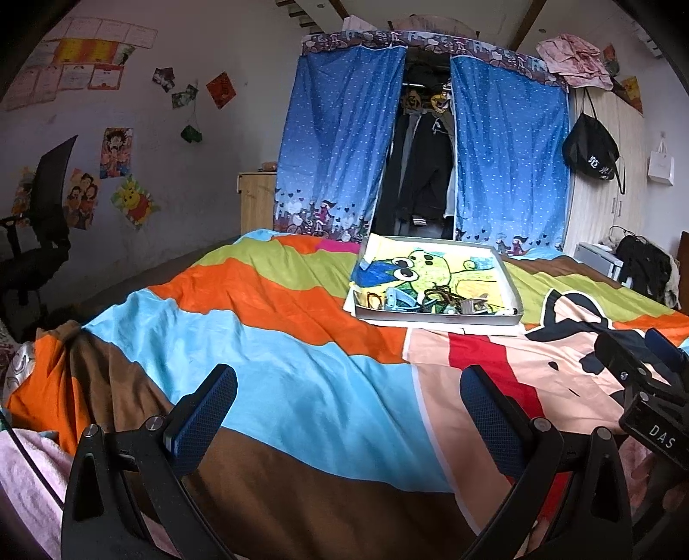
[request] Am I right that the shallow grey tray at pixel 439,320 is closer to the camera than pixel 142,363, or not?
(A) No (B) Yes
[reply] A
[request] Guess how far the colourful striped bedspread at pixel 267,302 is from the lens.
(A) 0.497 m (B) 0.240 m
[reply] A
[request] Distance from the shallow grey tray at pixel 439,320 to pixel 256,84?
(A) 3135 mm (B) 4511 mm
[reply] A
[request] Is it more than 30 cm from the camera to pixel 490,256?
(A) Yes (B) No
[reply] A
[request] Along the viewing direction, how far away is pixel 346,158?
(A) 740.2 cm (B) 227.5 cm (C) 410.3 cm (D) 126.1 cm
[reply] D
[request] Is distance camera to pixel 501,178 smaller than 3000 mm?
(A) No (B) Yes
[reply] B
